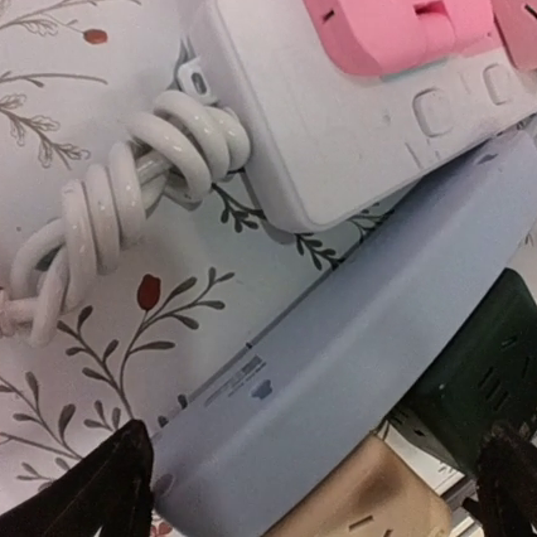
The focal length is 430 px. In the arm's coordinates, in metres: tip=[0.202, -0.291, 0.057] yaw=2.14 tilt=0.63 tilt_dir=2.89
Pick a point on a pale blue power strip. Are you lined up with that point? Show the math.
Pale blue power strip: at (259, 439)
Going straight down, the gripper lands at: (306, 441)
Gap right in the picture: about -0.011 m
Gap up in the picture: about 0.003 m
Picture right, in the arm's axes = (cos(yaw), sin(yaw)) = (cos(2.14), sin(2.14)) = (-0.539, 0.842)
Picture up, in the arm's axes = (-sin(yaw), cos(yaw)) = (-0.842, -0.539)
Move = gap right * picture right + gap up * picture up = -0.011 * (-0.539, 0.842) + 0.003 * (-0.842, -0.539) = (0.003, -0.011) m
Goal = tip + move = (0.202, -0.291) + (0.003, -0.011) = (0.205, -0.302) m
Distance to move = sqrt(0.003^2 + (-0.011)^2) = 0.011 m
Lined up (within 0.02 m)? 0.011 < 0.02, so yes
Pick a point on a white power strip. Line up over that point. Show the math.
White power strip: at (339, 140)
Going straight down, the gripper lands at: (306, 441)
Gap right in the picture: about 0.020 m
Gap up in the picture: about 0.078 m
Picture right, in the arm's axes = (cos(yaw), sin(yaw)) = (cos(2.14), sin(2.14)) = (-0.539, 0.842)
Picture up, in the arm's axes = (-sin(yaw), cos(yaw)) = (-0.842, -0.539)
Move = gap right * picture right + gap up * picture up = 0.020 * (-0.539, 0.842) + 0.078 * (-0.842, -0.539) = (-0.076, -0.025) m
Goal = tip + move = (0.202, -0.291) + (-0.076, -0.025) = (0.126, -0.316) m
Distance to move = sqrt((-0.076)^2 + (-0.025)^2) = 0.080 m
Lined up to begin with (within 0.02 m)? 0.080 >= 0.02, so no
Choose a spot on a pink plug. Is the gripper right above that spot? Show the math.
Pink plug: at (396, 0)
Going straight down, the gripper lands at: (306, 441)
Gap right in the picture: about 0.031 m
Gap up in the picture: about 0.118 m
Picture right, in the arm's axes = (cos(yaw), sin(yaw)) = (cos(2.14), sin(2.14)) = (-0.539, 0.842)
Picture up, in the arm's axes = (-sin(yaw), cos(yaw)) = (-0.842, -0.539)
Move = gap right * picture right + gap up * picture up = 0.031 * (-0.539, 0.842) + 0.118 * (-0.842, -0.539) = (-0.116, -0.038) m
Goal = tip + move = (0.202, -0.291) + (-0.116, -0.038) = (0.086, -0.329) m
Distance to move = sqrt((-0.116)^2 + (-0.038)^2) = 0.122 m
Lined up (within 0.02 m)? 0.122 >= 0.02, so no
